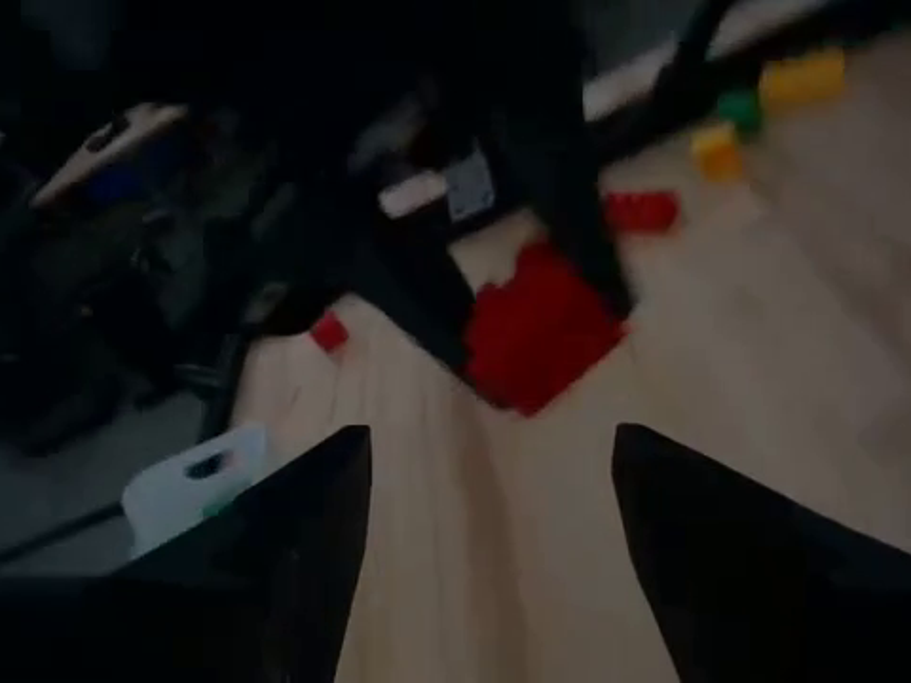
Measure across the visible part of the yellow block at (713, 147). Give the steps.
Real span ~ 4.6 cm
Opposite edges: (710, 128), (721, 182)
Span in pixels = sqrt((721 - 710)**2 + (182 - 128)**2) = 55 px
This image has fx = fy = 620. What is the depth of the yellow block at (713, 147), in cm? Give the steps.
Distance = focal length * real span / span in pixels = 620 * 4.6 / 55 = 51.9 cm
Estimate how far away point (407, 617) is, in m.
0.38
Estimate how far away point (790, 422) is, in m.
0.35
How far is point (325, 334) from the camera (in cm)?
62.3
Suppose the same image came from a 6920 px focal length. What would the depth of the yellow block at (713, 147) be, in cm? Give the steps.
Distance = focal length * real span / span in pixels = 6920 * 4.6 / 55 = 578.8 cm
